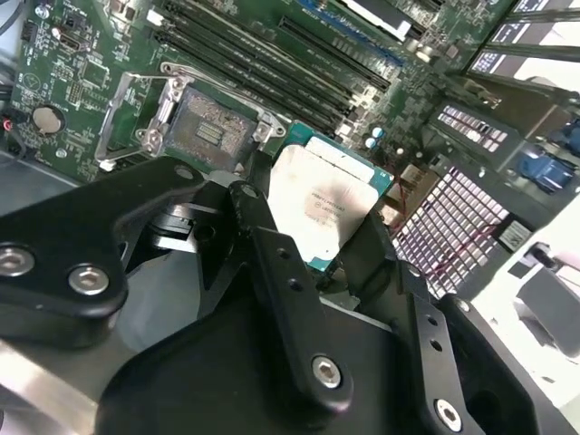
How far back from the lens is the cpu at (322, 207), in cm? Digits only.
14.7
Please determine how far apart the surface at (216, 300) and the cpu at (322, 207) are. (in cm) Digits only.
6.4
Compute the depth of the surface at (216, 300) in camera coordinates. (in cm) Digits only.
9.9
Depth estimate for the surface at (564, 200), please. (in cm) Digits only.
15.1
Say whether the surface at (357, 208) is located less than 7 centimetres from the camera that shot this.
no
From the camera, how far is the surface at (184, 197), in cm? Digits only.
10.2
